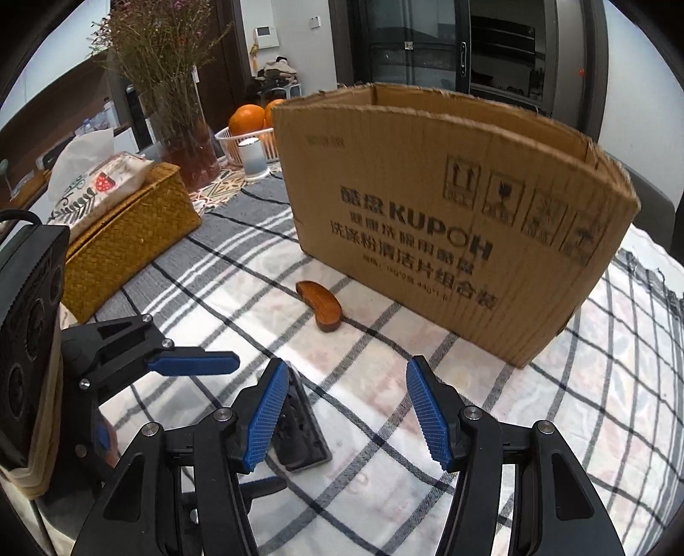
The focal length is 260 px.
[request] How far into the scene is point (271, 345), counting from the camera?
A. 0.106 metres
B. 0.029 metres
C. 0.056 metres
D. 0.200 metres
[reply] D.
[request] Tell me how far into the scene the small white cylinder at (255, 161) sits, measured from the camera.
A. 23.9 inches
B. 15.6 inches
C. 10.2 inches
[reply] B.
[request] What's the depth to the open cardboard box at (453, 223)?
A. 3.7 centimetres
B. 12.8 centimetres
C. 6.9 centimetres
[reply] B.
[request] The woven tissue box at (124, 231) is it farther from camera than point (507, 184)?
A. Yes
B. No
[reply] A.
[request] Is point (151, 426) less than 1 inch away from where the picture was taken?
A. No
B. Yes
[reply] A.
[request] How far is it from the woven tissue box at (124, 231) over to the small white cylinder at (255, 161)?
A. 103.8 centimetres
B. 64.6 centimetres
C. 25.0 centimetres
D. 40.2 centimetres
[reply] C.
